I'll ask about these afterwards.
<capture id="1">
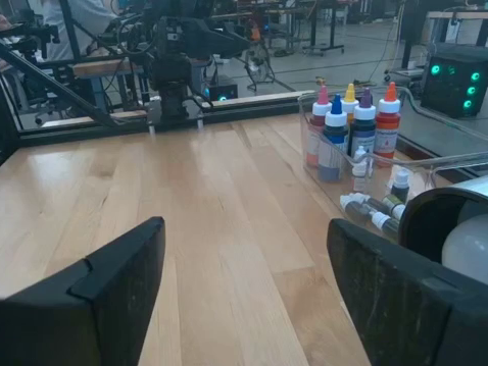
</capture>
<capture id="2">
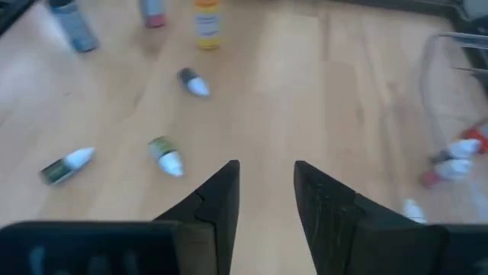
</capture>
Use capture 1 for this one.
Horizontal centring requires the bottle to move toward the left.
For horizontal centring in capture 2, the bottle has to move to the right.
